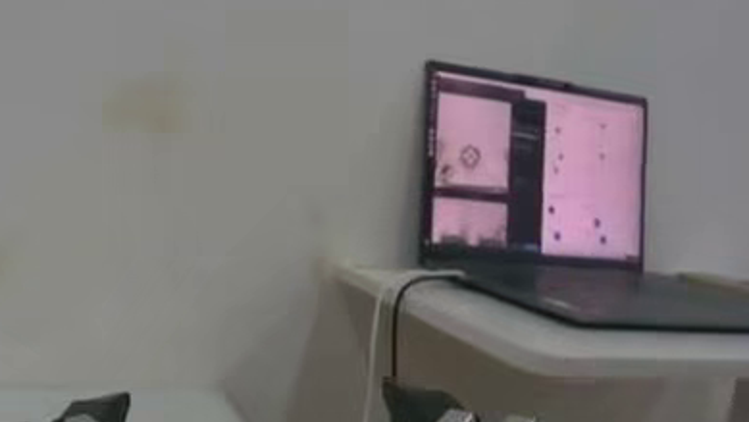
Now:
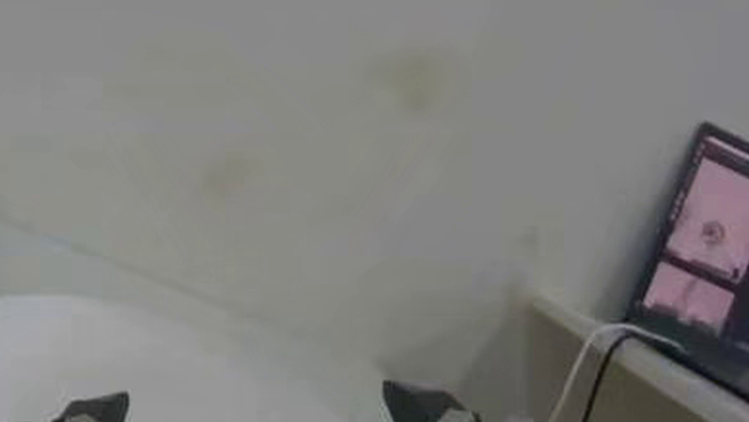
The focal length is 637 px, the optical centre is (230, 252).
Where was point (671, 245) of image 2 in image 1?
[438, 179]
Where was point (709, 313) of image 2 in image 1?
[491, 228]
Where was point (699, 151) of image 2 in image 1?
[434, 86]
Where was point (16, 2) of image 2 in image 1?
out of view
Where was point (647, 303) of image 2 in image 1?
[435, 238]
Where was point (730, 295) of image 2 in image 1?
[503, 206]
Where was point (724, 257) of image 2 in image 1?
[486, 174]
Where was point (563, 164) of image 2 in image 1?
[317, 137]
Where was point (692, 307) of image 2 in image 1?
[474, 228]
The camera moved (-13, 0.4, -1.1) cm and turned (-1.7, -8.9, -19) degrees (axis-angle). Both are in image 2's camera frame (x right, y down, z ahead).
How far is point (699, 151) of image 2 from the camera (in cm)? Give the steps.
Same point in image 1: (434, 86)
Lens distortion: too large to triangulate
Depth by eye ≈ 74.7 cm
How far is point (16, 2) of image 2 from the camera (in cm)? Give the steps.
Same point in image 1: out of view, so can't triangulate
Depth by eye ≈ 66.3 cm
